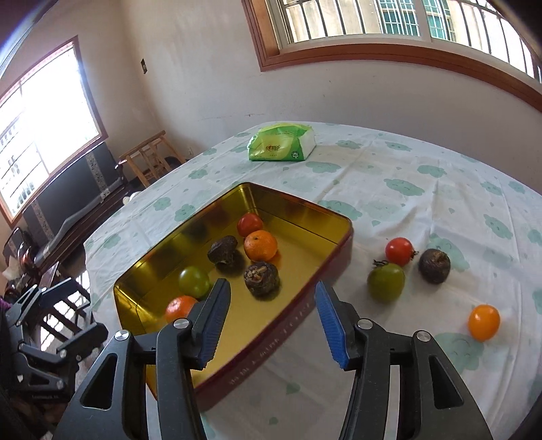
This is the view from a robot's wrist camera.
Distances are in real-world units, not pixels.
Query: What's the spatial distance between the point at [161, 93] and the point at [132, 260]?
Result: 220.2 cm or so.
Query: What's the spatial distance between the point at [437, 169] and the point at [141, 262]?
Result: 55.8 cm or so.
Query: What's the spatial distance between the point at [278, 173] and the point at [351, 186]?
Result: 14.9 cm or so.
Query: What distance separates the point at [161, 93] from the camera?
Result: 164.4 cm, roughly.
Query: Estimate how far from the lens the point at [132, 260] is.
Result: That's 32.1 cm.
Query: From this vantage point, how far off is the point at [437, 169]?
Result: Around 32.2 cm.
